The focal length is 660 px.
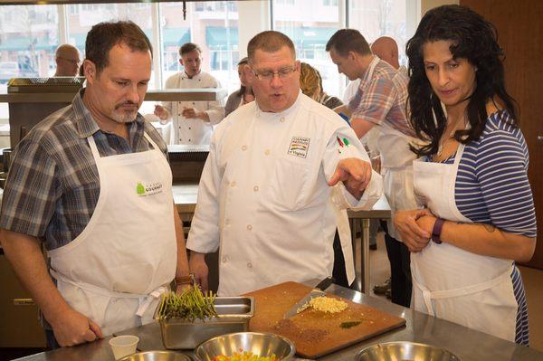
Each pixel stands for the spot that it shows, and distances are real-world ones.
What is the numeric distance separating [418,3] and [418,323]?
6.50m

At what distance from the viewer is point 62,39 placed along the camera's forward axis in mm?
8273

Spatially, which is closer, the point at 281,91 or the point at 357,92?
the point at 281,91

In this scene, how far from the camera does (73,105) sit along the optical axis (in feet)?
6.52

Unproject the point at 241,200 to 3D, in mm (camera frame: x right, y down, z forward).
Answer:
(-104, 68, 2277)

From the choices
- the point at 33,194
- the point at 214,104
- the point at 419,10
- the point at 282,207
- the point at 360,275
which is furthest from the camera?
the point at 419,10

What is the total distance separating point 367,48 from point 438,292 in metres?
2.22

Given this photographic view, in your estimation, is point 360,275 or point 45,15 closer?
point 360,275

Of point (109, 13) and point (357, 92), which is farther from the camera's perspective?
point (109, 13)

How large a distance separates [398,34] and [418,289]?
626 centimetres

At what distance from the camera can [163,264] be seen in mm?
2018

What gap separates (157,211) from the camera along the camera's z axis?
2002mm

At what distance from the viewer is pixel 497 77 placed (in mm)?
1871

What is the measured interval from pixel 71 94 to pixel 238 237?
6.24 ft

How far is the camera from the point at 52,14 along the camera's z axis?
8234mm

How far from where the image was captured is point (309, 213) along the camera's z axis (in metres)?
2.27

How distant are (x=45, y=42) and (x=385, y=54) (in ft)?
16.1

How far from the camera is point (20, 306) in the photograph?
3588 millimetres

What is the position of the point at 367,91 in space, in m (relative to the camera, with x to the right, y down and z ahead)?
(0.53, -0.48, 3.63)

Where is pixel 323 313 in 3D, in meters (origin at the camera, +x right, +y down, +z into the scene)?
(0.14, 0.36, 1.80)

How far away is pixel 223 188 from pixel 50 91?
6.05ft

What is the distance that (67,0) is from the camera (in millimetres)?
3648

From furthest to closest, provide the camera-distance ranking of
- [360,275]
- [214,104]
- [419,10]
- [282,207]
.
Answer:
[419,10] > [214,104] > [360,275] > [282,207]
